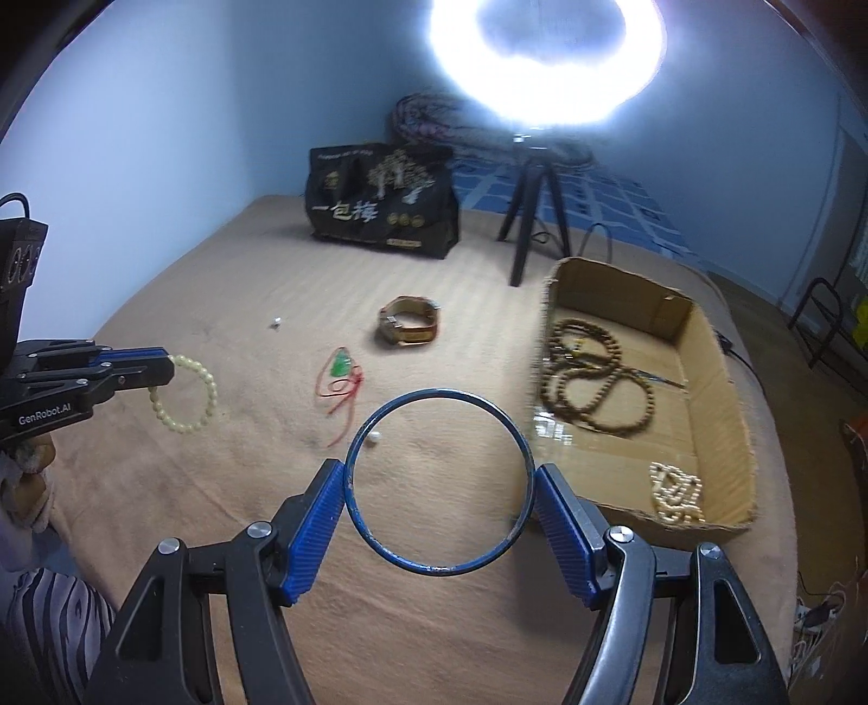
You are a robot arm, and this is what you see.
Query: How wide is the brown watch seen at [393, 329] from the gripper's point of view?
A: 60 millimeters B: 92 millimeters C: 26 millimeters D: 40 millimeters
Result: A: 60 millimeters
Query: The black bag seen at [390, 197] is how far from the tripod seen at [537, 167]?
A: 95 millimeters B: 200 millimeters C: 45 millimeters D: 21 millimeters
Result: B: 200 millimeters
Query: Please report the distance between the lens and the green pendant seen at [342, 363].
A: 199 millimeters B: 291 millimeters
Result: B: 291 millimeters
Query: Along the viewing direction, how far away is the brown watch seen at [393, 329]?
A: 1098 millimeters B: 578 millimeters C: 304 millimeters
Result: C: 304 millimeters
